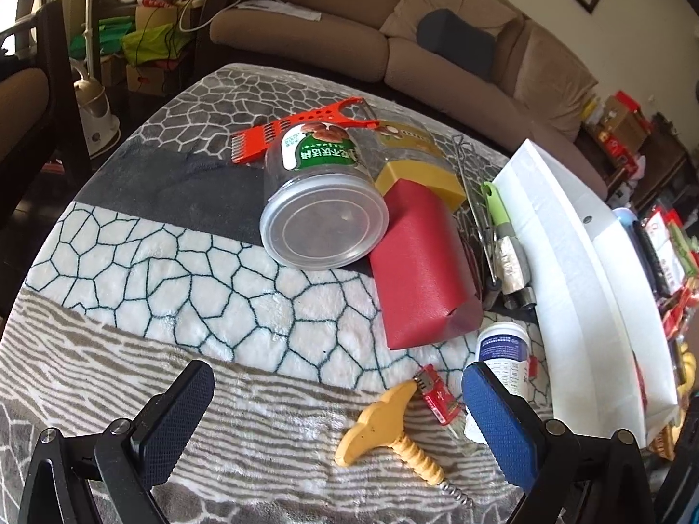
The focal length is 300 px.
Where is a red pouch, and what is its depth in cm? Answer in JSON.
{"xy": [422, 266], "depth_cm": 18.5}
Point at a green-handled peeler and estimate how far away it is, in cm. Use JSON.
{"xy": [499, 208], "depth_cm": 34.6}
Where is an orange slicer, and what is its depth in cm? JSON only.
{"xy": [256, 141], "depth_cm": 26.8}
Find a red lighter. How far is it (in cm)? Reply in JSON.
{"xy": [436, 396], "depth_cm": 19.1}
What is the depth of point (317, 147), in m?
0.182
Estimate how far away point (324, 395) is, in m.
0.179
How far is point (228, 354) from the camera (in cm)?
17.4
